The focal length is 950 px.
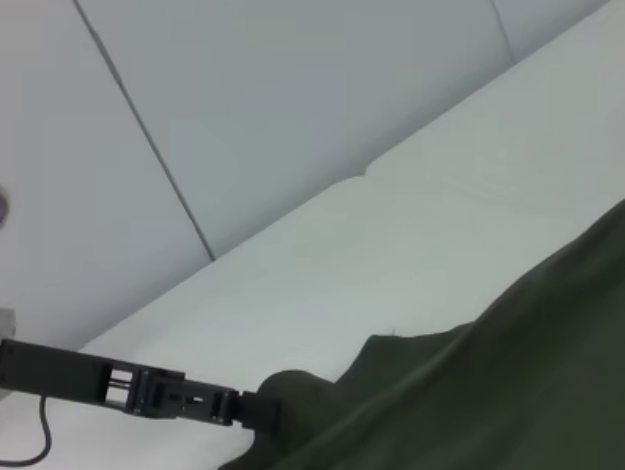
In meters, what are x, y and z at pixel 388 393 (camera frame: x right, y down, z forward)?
(0.043, 0.090, 0.549)

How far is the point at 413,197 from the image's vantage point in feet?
2.655

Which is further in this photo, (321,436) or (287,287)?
(287,287)

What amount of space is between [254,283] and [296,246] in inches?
2.14

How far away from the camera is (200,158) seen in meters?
0.876

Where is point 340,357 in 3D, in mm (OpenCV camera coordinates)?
(19, 80, 628)

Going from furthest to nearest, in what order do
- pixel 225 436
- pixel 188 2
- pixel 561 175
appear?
pixel 188 2
pixel 561 175
pixel 225 436

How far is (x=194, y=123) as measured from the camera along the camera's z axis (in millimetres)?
867

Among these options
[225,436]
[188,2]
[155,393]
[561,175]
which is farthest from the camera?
[188,2]

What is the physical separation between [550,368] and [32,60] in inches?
19.75

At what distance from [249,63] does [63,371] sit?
471 mm

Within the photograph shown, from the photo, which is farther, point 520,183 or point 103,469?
point 520,183

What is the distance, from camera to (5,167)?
79.6 centimetres

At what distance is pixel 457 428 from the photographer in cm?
50.1

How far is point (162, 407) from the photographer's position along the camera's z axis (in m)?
0.497

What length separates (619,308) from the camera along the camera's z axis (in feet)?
1.751

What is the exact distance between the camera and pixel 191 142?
0.869m

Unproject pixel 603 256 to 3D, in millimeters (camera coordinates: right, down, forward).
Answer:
(178, 13, 589)

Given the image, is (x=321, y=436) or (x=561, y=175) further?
(x=561, y=175)

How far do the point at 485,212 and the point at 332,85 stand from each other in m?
0.263

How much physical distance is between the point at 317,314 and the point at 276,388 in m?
0.102

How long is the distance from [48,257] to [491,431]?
1.553 ft

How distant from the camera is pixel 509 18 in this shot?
1.010m
